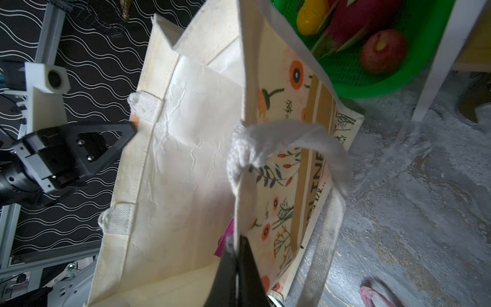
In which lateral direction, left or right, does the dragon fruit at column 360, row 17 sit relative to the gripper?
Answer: Right
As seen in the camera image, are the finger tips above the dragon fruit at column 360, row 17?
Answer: No
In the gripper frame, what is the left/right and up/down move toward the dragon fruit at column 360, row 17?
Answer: Right by 0.198 m / up by 0.139 m
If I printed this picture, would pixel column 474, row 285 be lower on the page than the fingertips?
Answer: Yes
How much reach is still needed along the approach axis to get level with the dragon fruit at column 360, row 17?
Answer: Approx. 0.261 m
